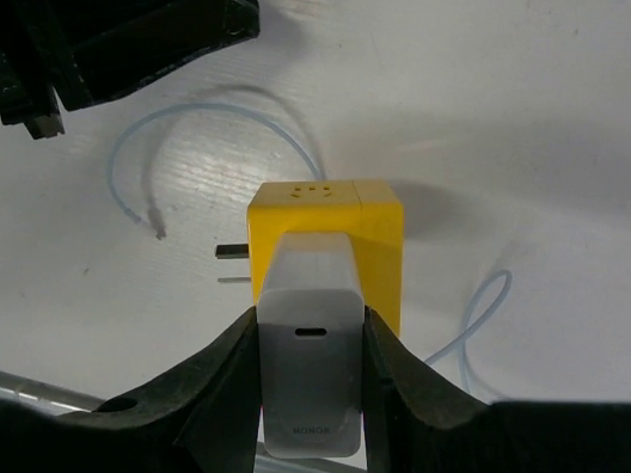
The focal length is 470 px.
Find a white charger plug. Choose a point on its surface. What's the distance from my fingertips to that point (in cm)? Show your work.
Where the fingertips would meet: at (312, 317), depth ≈ 14.9 cm
White charger plug: at (311, 306), depth ≈ 12.2 cm
Ahead = object depth − fingertip depth = 12.2 − 14.9 = -2.7 cm
Right of the fingertips ≈ 0.1 cm
Down from the fingertips ≈ -0.6 cm
Total distance = √(ahead² + right² + down²) = √((-2.7)² + 0.1² + (-0.6)²) = 2.8 cm
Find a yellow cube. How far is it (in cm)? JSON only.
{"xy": [361, 208], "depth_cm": 16.9}
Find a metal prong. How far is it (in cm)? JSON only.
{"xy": [226, 250], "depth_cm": 29.6}
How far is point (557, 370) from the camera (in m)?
0.31
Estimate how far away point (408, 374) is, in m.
0.09
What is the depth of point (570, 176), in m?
0.26
